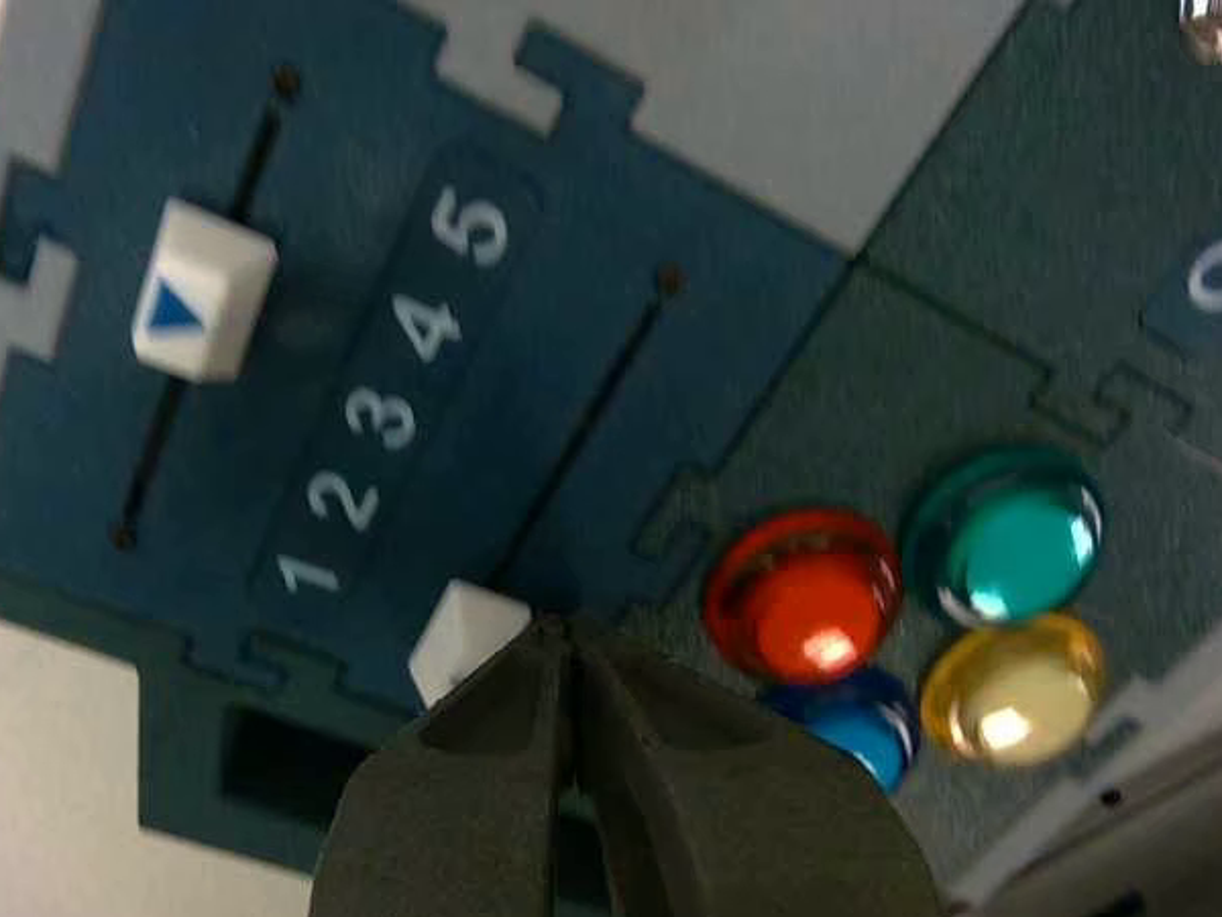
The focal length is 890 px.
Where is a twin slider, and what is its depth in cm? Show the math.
Position in the image: (202, 288)
Edge pixels: (173, 376), (226, 218)
Apparent size = √((226 − 173)² + (376 − 218)²) = 167 px
Real size ≈ 2.1 cm
Depth = focal length × real size ÷ apparent size = 890 × 2.1 ÷ 167 = 11.2 cm
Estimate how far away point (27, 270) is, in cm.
11.6
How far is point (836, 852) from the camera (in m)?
0.071
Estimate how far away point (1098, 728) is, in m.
0.166
